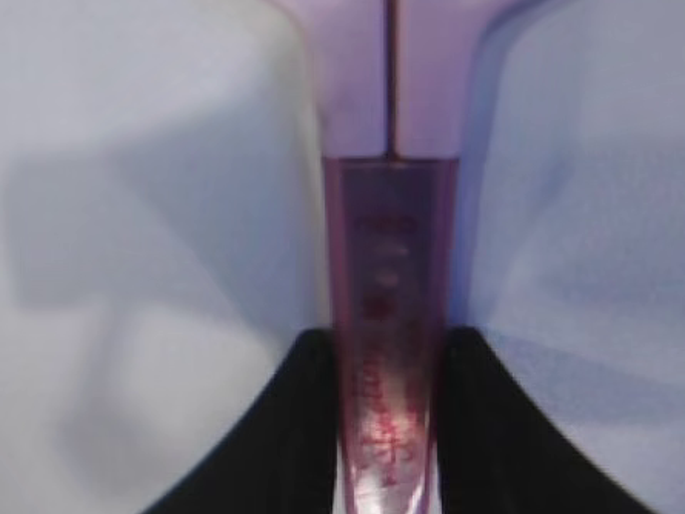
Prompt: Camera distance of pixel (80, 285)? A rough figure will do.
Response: 4 inches

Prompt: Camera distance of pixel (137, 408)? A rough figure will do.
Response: 5 inches

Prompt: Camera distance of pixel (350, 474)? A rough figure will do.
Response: 5 inches

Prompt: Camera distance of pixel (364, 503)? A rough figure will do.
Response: 5 inches

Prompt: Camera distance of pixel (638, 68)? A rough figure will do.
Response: 4 inches

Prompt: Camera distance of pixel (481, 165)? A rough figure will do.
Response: 4 inches

